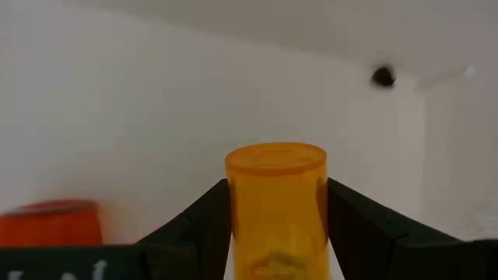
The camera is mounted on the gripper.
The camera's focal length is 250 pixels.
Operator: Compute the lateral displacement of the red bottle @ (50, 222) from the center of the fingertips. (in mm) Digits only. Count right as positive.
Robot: -102
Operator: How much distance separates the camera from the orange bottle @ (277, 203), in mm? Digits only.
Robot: 84
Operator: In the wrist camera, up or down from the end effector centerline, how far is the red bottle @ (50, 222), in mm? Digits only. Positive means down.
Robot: 18
